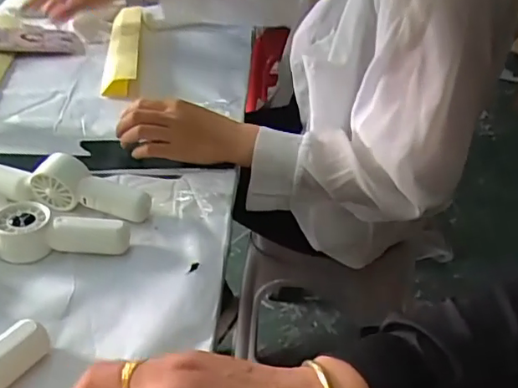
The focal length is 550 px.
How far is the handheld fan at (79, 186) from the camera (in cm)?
53.0
